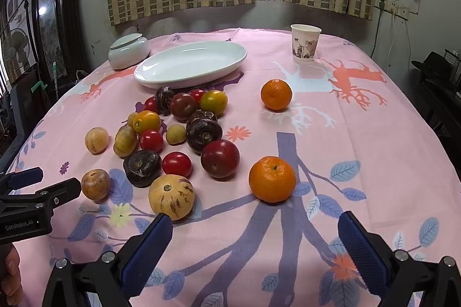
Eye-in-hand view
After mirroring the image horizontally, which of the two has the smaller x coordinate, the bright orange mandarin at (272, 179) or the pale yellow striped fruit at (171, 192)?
the bright orange mandarin
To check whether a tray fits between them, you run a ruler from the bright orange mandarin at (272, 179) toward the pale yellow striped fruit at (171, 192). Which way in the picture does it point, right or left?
left
